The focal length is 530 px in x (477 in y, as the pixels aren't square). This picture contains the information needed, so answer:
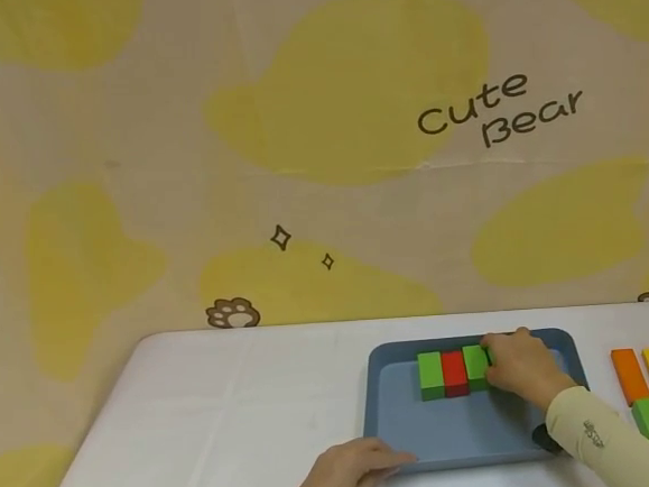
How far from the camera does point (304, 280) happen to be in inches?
30.26

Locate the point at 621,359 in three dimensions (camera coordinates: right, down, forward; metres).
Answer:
(0.387, 0.172, 0.628)

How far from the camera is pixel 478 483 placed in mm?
557

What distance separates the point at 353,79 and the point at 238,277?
0.356m

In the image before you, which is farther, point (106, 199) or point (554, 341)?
point (106, 199)

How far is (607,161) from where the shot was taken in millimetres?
584

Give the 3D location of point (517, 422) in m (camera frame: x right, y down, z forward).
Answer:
(0.226, 0.239, 0.595)

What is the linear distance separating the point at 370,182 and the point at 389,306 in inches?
8.95

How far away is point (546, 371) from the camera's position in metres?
0.506

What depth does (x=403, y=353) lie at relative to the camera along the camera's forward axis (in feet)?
2.331

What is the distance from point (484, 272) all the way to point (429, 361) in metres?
0.156

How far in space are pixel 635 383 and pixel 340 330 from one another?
41.8 centimetres

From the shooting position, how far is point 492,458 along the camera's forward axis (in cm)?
56.5

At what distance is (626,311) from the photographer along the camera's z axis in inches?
27.80

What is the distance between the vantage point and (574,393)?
0.458 m

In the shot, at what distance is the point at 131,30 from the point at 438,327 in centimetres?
49.7

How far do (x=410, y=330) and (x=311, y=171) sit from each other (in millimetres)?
275

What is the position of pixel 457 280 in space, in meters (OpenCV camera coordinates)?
(0.182, 0.056, 0.724)

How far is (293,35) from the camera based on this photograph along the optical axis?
21.62 inches
